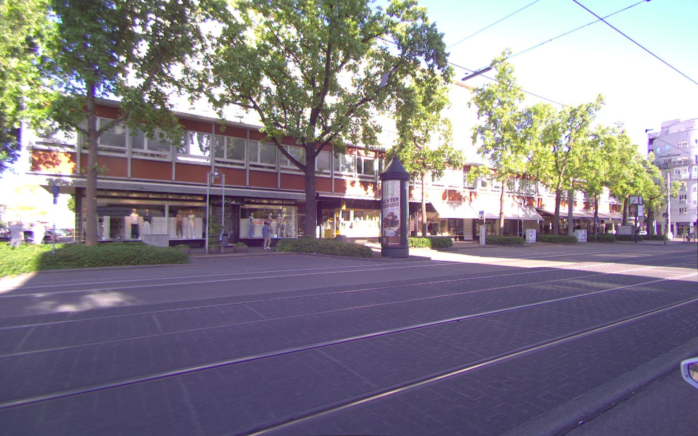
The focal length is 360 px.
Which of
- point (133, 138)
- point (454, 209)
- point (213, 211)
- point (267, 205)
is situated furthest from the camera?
point (454, 209)

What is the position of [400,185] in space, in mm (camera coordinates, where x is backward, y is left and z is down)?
(-19209, -2632, -1811)

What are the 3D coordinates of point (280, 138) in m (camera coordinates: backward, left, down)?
(-20.88, 4.18, -4.58)

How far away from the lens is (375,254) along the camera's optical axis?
62.7ft

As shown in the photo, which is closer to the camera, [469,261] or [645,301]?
[645,301]

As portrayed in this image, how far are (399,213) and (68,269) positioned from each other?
1423 centimetres

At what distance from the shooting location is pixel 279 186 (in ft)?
83.5

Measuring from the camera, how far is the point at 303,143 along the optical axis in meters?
22.0

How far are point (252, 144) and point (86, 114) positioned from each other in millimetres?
10071

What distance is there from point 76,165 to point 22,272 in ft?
30.3

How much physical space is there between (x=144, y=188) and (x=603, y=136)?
42.7 meters

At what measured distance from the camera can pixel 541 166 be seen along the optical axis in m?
38.5

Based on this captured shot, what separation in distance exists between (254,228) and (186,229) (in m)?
4.88

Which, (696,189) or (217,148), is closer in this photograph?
(217,148)

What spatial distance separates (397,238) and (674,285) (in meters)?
11.6

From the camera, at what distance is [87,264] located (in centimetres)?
1307

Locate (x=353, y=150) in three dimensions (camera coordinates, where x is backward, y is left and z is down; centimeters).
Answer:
(-2924, -13, -553)

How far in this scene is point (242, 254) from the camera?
1770cm

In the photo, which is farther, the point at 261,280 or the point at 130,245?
the point at 130,245

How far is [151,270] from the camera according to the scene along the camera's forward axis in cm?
1238

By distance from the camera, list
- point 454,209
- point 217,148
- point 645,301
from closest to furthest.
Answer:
1. point 645,301
2. point 217,148
3. point 454,209

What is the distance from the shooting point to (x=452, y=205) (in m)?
35.8

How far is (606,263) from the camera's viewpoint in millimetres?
14129
